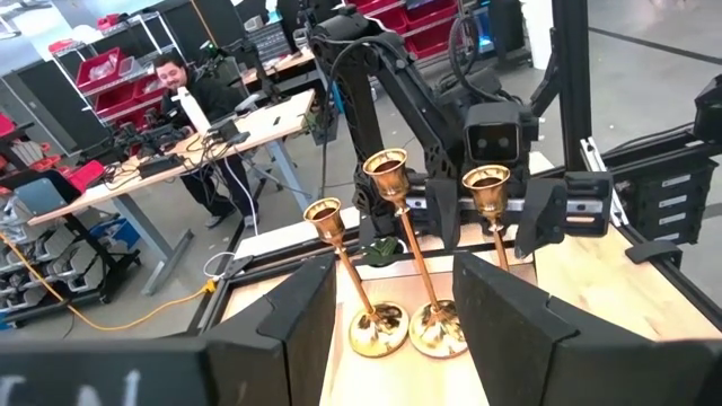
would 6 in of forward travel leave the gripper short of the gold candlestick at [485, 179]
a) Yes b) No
a
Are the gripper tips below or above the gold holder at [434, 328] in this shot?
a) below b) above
b
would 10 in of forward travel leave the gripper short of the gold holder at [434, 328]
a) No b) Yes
a
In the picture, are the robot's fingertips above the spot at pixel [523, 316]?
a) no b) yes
b
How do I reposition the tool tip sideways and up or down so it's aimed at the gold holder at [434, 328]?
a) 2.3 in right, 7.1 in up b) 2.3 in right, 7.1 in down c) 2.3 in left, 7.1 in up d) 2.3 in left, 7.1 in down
b
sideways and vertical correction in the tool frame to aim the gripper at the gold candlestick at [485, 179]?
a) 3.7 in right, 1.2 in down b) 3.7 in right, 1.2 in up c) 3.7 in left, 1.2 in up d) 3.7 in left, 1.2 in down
a
